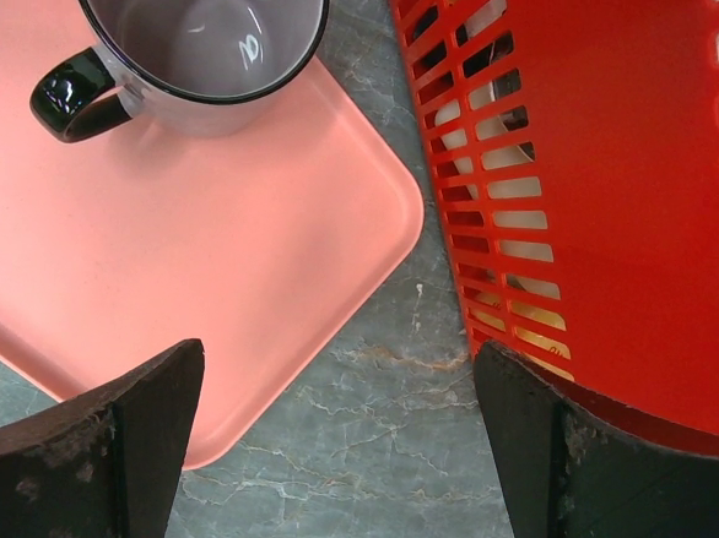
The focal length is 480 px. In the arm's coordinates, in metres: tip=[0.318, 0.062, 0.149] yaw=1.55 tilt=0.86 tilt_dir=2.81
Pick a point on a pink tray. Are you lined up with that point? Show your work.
Pink tray: pixel (120, 244)
Going straight down, the gripper lands at: (257, 308)
Error right in the picture: about -0.071 m
Error up in the picture: about 0.037 m
Picture right, in the arm's axes = (cos(yaw), sin(yaw)) = (cos(1.55), sin(1.55)) = (0.021, 1.000)
Picture up, in the arm's axes = (-sin(yaw), cos(yaw)) = (-1.000, 0.021)
Move = error right * picture right + error up * picture up = -0.071 * (0.021, 1.000) + 0.037 * (-1.000, 0.021) = (-0.038, -0.070) m
New position = tip + move = (0.318, 0.062) + (-0.038, -0.070) = (0.280, -0.008) m
Distance to move = sqrt((-0.038)^2 + (-0.070)^2) = 0.080 m
Lined up (within 0.02 m)? 0.080 >= 0.02, so no
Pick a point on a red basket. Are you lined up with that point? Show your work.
Red basket: pixel (606, 90)
Going straight down, the gripper lands at: (257, 308)
Error right in the picture: about 0.087 m
Error up in the picture: about 0.084 m
Picture right, in the arm's axes = (cos(yaw), sin(yaw)) = (cos(1.55), sin(1.55)) = (0.021, 1.000)
Picture up, in the arm's axes = (-sin(yaw), cos(yaw)) = (-1.000, 0.021)
Move = error right * picture right + error up * picture up = 0.087 * (0.021, 1.000) + 0.084 * (-1.000, 0.021) = (-0.082, 0.089) m
New position = tip + move = (0.318, 0.062) + (-0.082, 0.089) = (0.236, 0.151) m
Distance to move = sqrt((-0.082)^2 + 0.089^2) = 0.121 m
Lined up (within 0.02 m)? 0.121 >= 0.02, so no
